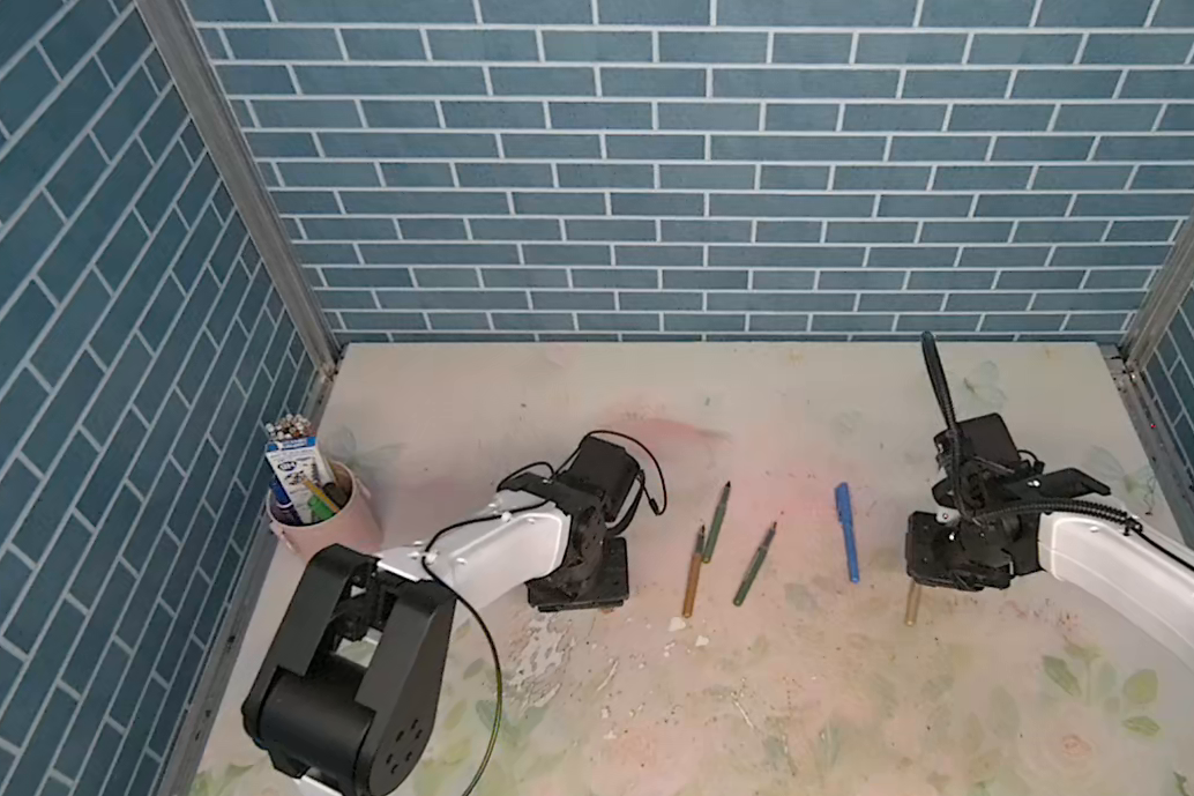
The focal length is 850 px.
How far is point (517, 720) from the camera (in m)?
0.893
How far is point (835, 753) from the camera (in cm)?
87.3
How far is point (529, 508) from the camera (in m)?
0.654
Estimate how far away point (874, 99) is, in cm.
97.0
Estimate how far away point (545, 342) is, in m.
1.273
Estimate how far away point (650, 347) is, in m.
1.255
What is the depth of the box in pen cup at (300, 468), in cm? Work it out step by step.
Opposite edges: (281, 416), (318, 520)
Real size: about 11.6 cm
Size in the image = sqrt((318 - 281)^2 + (520 - 416)^2) = 110 px
Depth = focal length * real size / size in the image = 850 * 11.6 / 110 = 89.6 cm
